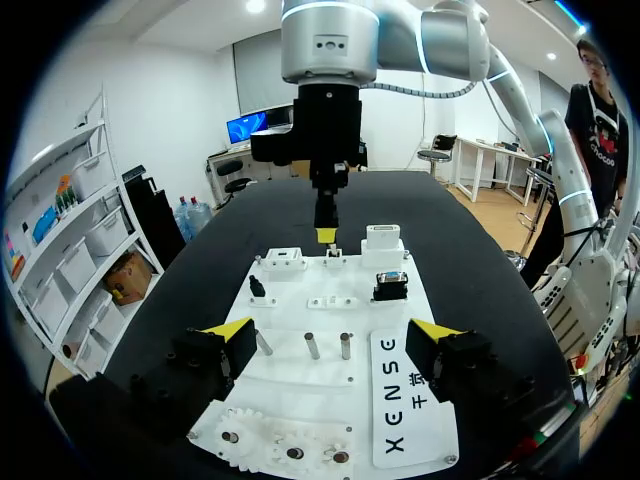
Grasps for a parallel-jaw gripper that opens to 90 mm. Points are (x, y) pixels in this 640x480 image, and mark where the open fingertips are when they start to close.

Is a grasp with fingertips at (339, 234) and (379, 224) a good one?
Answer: No

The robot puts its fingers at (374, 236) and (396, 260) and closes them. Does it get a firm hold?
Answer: Yes

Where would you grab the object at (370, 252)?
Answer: [[352, 250], [414, 247]]

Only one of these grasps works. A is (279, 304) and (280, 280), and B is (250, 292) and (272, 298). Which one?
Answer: B

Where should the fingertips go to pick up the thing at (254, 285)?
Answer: [[241, 297], [281, 292]]

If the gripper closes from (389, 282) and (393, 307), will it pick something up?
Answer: Yes

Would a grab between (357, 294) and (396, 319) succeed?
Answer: No

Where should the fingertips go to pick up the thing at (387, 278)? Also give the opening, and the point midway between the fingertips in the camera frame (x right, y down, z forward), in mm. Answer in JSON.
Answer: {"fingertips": [[353, 294], [425, 292]], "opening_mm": 86, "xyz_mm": [70, 57, 234]}

